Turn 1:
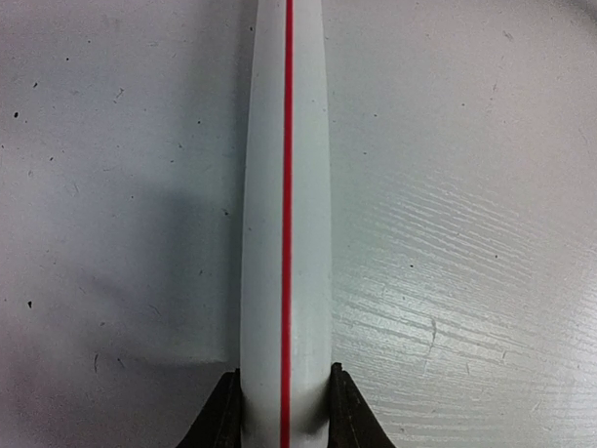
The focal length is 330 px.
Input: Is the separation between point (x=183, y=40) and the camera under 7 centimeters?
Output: nope
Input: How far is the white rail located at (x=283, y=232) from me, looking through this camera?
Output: 9.4 centimeters
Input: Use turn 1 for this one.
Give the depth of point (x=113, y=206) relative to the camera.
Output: 10.8 centimeters
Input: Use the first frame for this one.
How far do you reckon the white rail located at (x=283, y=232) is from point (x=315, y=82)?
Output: 5.5 centimeters
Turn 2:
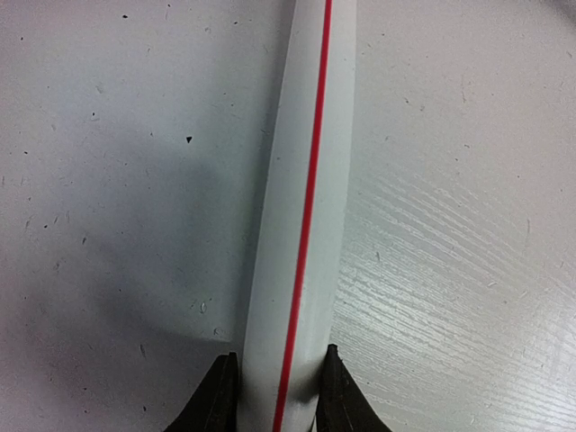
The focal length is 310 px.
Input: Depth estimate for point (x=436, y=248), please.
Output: 10.5 centimeters
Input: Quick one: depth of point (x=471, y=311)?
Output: 10.1 centimeters
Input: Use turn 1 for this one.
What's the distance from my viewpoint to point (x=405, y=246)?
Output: 10.8 centimeters
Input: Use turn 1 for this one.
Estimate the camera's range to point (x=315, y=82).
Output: 10.9 centimeters
